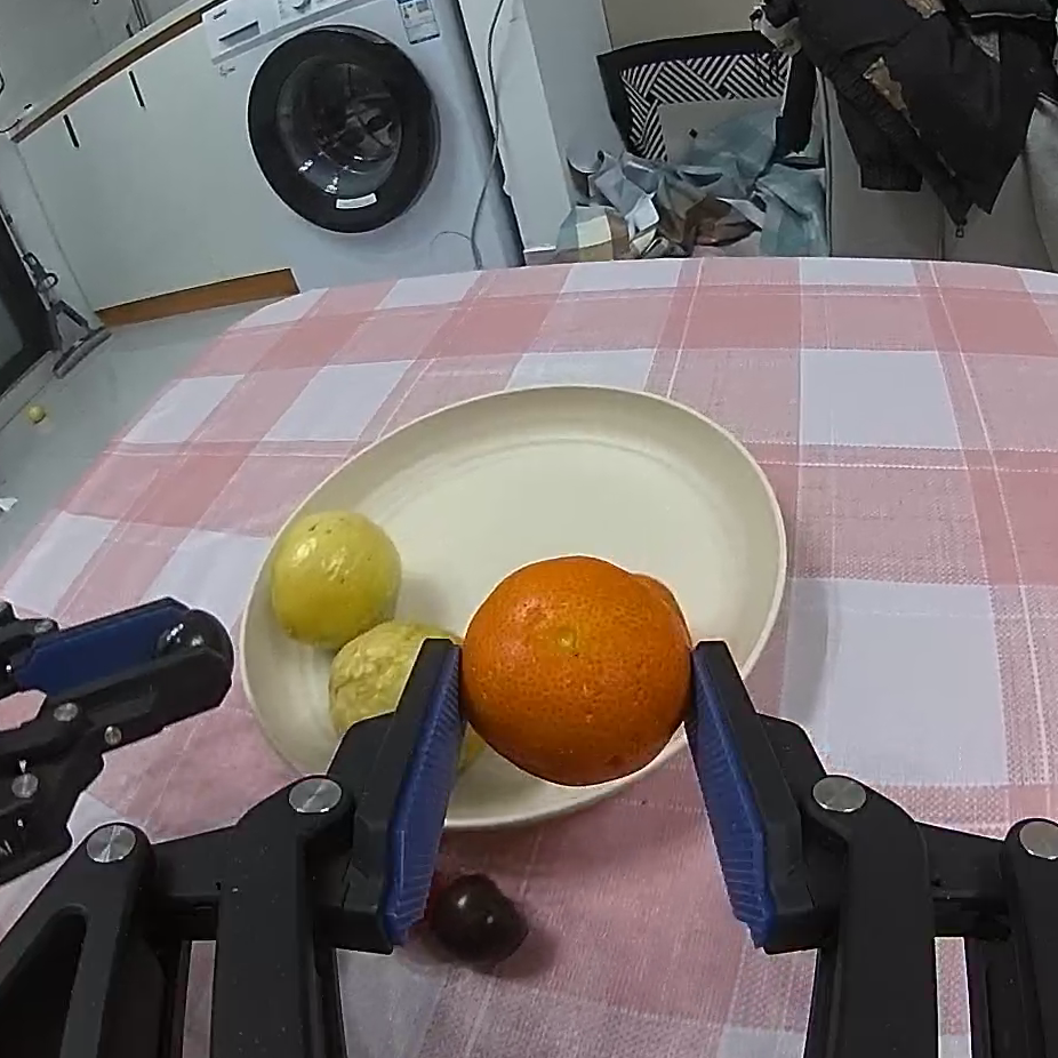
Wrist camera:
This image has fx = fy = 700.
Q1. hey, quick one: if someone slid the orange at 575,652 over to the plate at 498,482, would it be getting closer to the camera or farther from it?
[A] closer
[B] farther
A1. [B]

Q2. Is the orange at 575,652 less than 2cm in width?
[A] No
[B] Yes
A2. [A]

